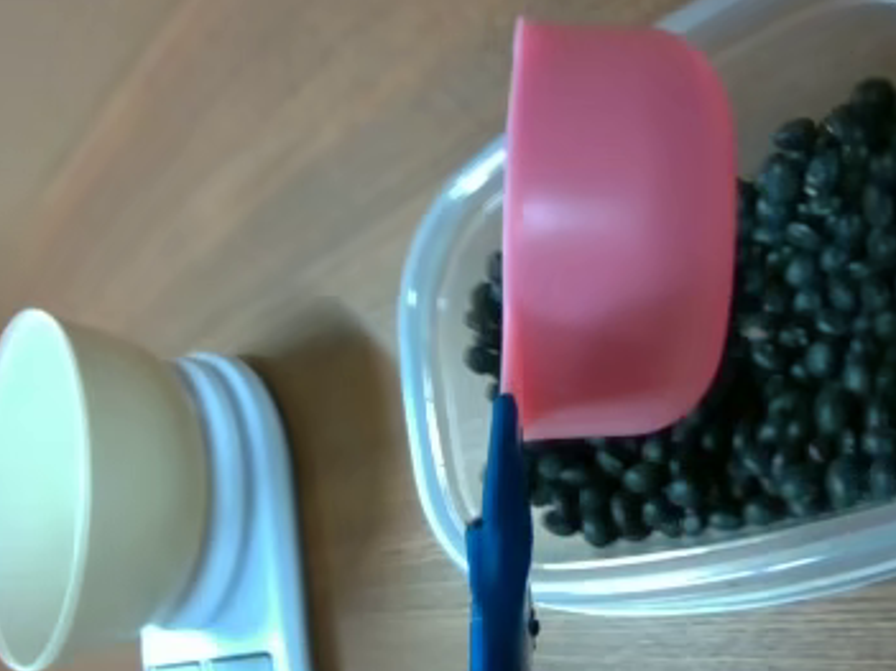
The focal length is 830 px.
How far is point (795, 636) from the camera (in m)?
0.23
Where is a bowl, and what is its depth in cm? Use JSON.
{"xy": [894, 24], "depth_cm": 15.3}
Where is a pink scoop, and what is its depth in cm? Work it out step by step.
Location: (621, 190)
Endpoints: (505, 228), (734, 238)
Size in pixels = sqrt((734 - 505)**2 + (238 - 228)**2) = 229 px
True size ~ 3.6 cm
Depth = focal length * true size / size in pixels = 830 * 3.6 / 229 = 13.0 cm
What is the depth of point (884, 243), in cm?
18.6
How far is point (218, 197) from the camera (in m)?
0.48
